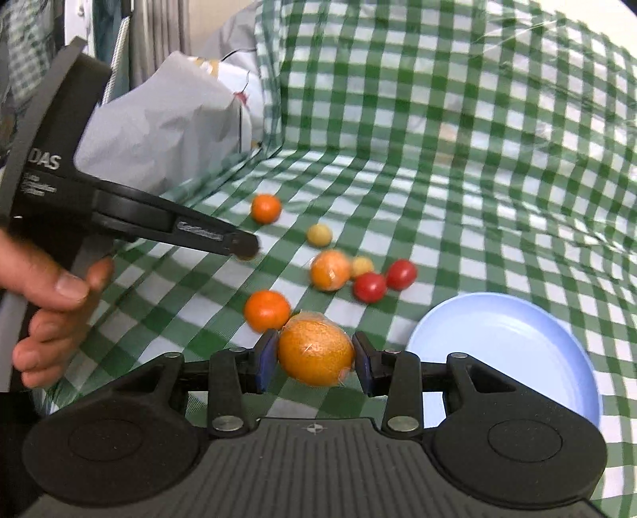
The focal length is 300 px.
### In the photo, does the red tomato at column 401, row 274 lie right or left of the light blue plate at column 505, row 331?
left

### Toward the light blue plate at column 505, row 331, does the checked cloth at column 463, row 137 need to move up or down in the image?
down

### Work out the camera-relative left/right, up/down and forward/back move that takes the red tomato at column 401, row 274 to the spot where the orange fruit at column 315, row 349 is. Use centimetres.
left by 9.2 cm, down by 2.7 cm and back by 18.9 cm

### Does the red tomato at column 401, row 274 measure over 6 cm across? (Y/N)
N

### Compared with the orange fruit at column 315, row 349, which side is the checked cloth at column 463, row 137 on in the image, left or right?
right

